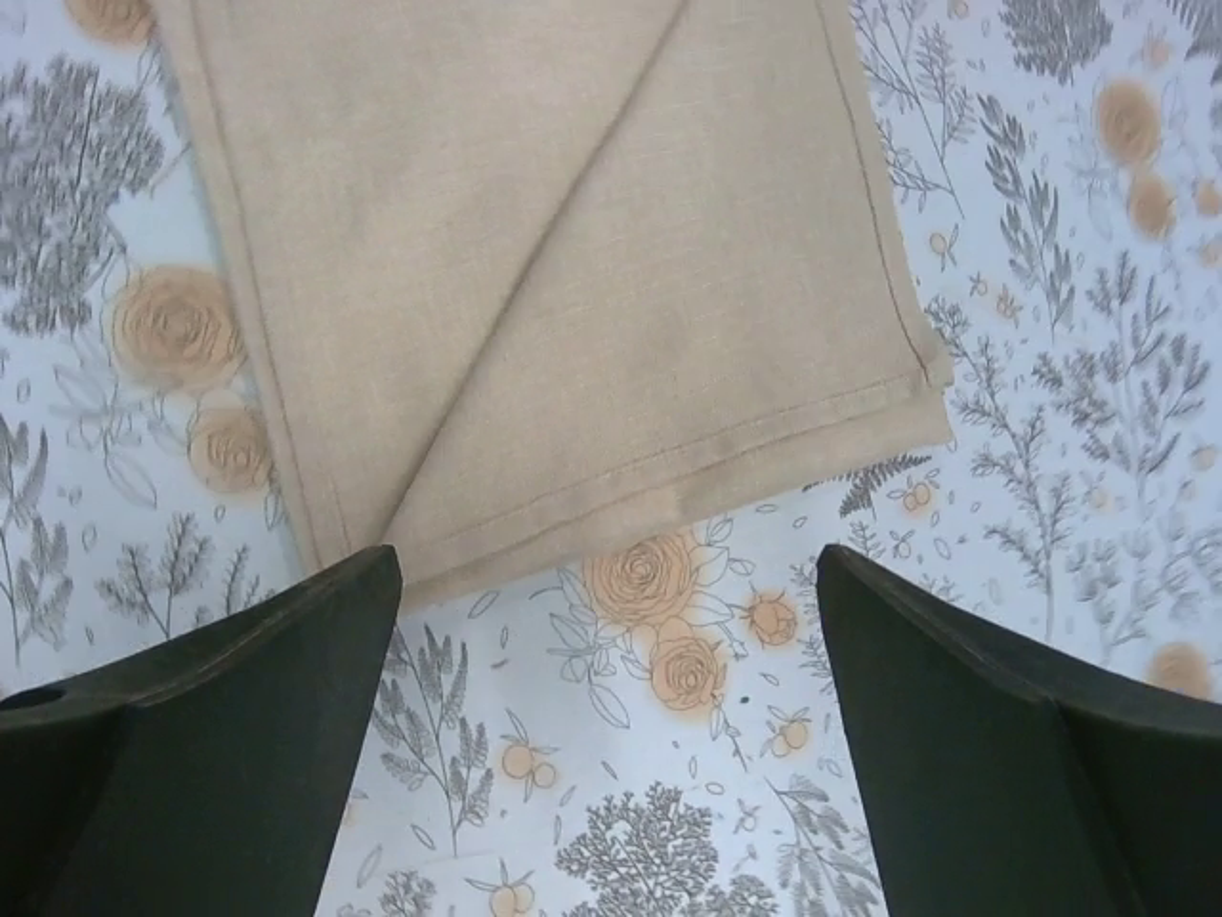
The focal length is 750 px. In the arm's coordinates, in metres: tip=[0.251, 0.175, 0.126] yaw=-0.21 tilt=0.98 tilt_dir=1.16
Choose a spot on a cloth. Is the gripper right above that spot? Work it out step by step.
Cloth: pixel (566, 262)
Going straight down, the gripper lands at: (519, 548)
Error right in the picture: about 0.015 m
Error up in the picture: about 0.100 m
Picture right, in the arm's axes = (cos(yaw), sin(yaw)) = (cos(-0.21), sin(-0.21)) = (0.978, -0.208)
Picture up, in the arm's axes = (-sin(yaw), cos(yaw)) = (0.208, 0.978)
Move = error right * picture right + error up * picture up = 0.015 * (0.978, -0.208) + 0.100 * (0.208, 0.978) = (0.035, 0.095) m
Target = tip + move = (0.251, 0.175) + (0.035, 0.095) = (0.286, 0.270) m
Distance to move = sqrt(0.035^2 + 0.095^2) = 0.101 m
Lined up (within 0.02 m)? 0.101 >= 0.02, so no
